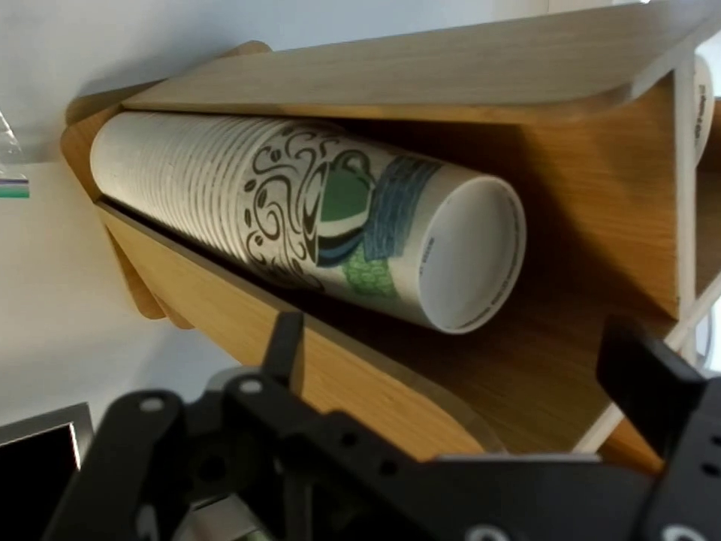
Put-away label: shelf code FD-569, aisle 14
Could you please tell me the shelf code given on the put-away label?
The shelf code is FD-569.
Work out which of pixel (x=441, y=170) and pixel (x=442, y=340) is closer to the camera.
pixel (x=441, y=170)
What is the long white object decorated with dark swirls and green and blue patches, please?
A stack of paper cups
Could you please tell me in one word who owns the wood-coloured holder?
Unknown
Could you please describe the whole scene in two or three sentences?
A stack of patterned paper cups lies in a wood-coloured holder with open compartments. Black gripper parts reach in along the bottom of the view, and a pale surface is visible behind the holder.
